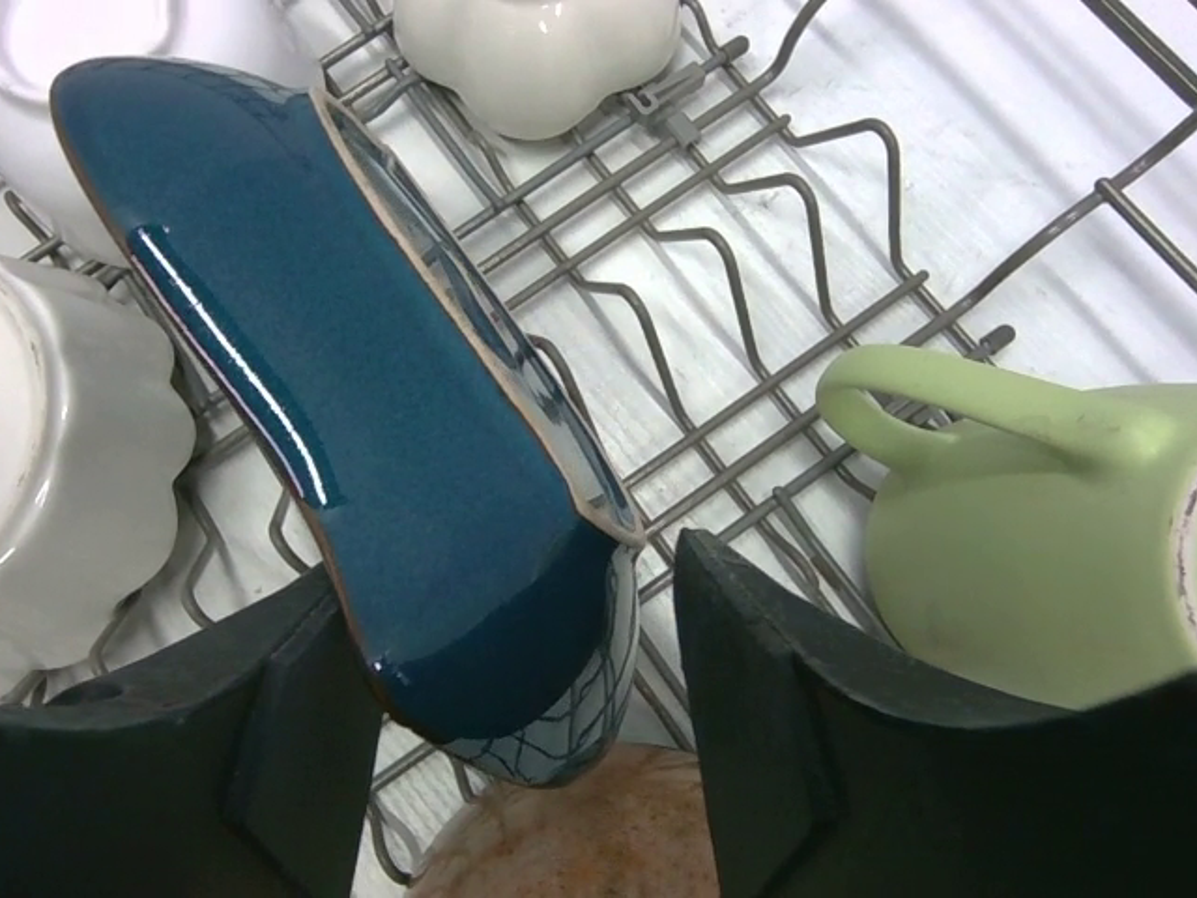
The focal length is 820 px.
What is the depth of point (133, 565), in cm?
24.6
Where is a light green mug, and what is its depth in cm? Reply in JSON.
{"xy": [1111, 524], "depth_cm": 13.8}
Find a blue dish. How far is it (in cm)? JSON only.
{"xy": [309, 272], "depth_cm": 12.3}
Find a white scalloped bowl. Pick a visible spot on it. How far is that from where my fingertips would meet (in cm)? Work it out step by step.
Where the fingertips would meet: pixel (536, 547), depth ≈ 14.9 cm
White scalloped bowl: pixel (533, 57), depth ≈ 25.0 cm
Forward = object depth - fingertip depth = 25.0 - 14.9 = 10.1 cm
Right of the fingertips ≈ -0.3 cm
Down from the fingertips ≈ -13.9 cm
Total distance = √(forward² + right² + down²) = √(10.1² + (-0.3)² + (-13.9)²) = 17.2 cm
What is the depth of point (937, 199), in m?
0.266
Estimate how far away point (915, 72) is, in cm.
27.6
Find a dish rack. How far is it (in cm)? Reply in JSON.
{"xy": [737, 468], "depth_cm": 24.7}
